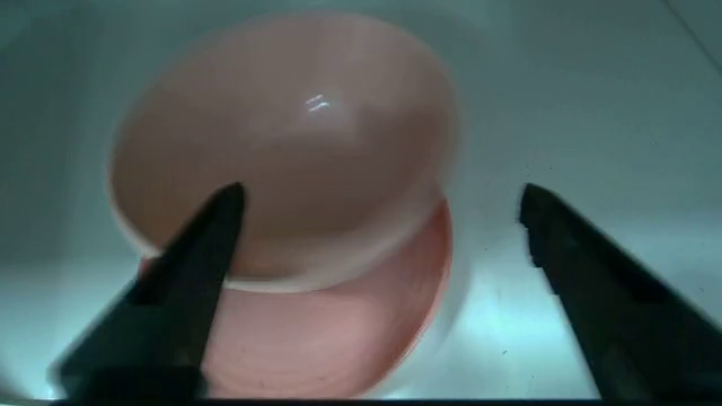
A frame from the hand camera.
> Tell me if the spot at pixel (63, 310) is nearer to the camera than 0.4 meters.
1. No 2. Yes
2.
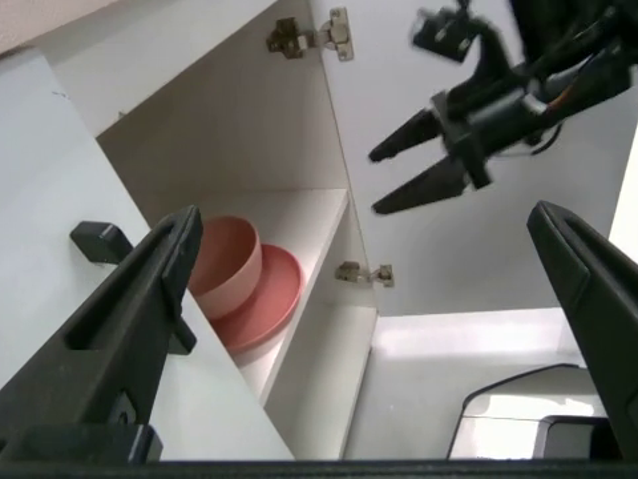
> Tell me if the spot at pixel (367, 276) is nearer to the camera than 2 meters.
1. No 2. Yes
2.
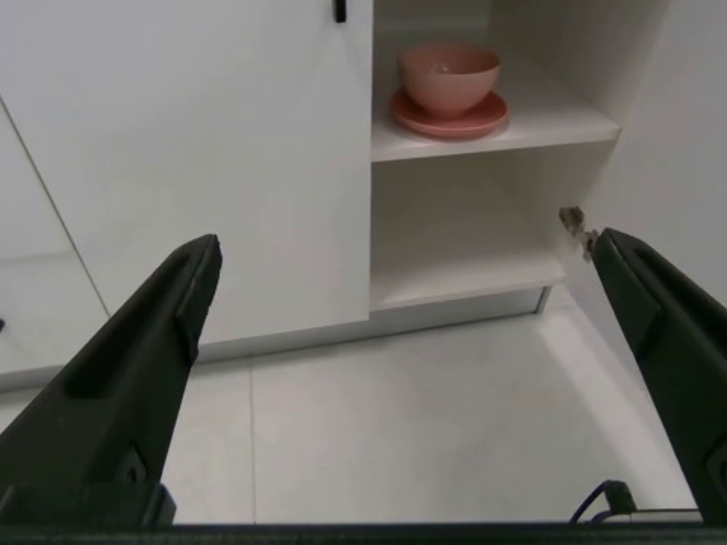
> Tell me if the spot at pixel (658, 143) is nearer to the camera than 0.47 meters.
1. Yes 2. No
2.
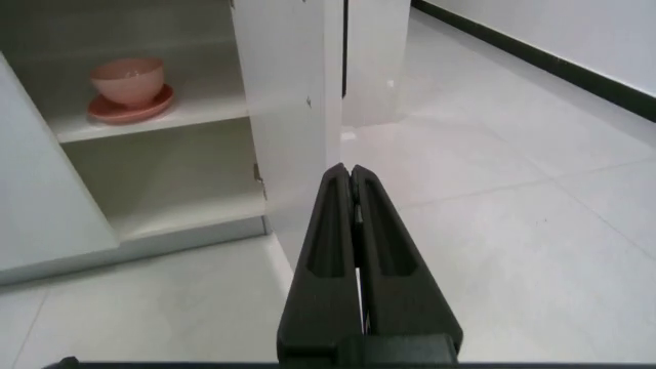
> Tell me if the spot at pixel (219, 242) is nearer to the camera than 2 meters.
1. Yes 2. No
1.
